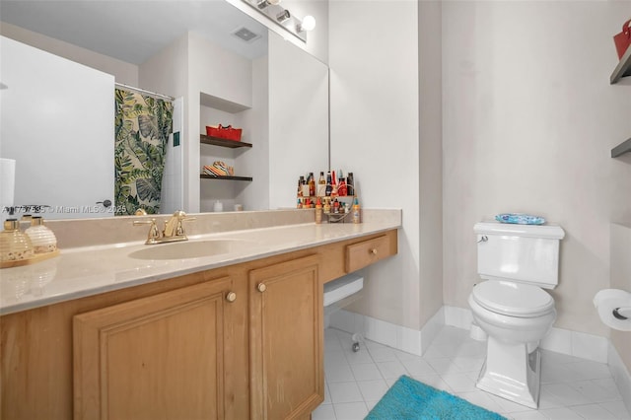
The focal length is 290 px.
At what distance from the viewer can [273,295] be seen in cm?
99

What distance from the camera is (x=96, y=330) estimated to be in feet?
1.95

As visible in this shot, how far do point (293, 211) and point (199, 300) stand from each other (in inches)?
45.5

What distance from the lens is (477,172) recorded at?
2.04m

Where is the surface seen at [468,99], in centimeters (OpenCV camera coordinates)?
(109, -79, 207)

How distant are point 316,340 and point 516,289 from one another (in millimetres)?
1127

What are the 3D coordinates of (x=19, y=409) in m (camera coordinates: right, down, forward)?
(-0.52, 0.35, 0.51)

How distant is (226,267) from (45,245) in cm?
53

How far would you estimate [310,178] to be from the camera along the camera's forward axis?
2072 millimetres

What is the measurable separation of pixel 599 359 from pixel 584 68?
66.8 inches

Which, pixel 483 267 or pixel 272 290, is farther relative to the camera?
pixel 483 267

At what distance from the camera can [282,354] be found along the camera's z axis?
1.02m

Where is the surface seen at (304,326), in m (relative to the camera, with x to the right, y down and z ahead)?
(-0.04, 0.45, 1.11)

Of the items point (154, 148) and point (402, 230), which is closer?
point (154, 148)

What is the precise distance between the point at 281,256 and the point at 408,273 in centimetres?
111

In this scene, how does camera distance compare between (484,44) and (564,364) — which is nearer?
(564,364)

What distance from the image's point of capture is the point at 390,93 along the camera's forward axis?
188 centimetres

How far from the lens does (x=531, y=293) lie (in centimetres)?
148

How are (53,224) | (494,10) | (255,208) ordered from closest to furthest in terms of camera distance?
(53,224) → (255,208) → (494,10)

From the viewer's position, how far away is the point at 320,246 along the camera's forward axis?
1.22 meters

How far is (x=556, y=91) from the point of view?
178cm

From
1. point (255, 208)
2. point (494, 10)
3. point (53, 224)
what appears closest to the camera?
point (53, 224)

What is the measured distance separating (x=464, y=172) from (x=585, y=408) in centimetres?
141
